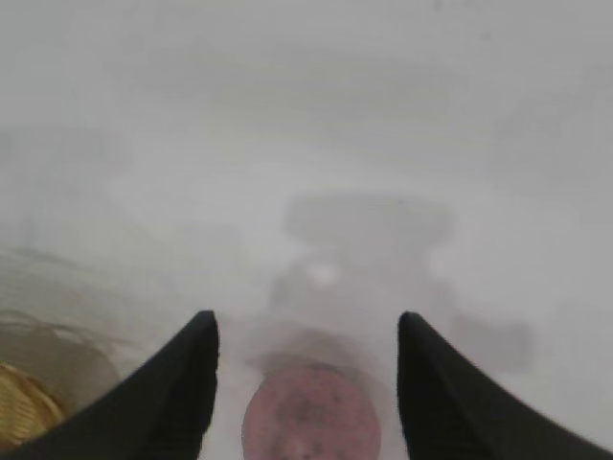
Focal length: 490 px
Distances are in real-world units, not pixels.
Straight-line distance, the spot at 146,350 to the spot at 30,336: 66 mm.
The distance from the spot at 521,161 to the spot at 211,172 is 158 mm.
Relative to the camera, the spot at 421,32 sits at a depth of 256 mm.
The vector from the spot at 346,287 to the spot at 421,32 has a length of 138 mm.
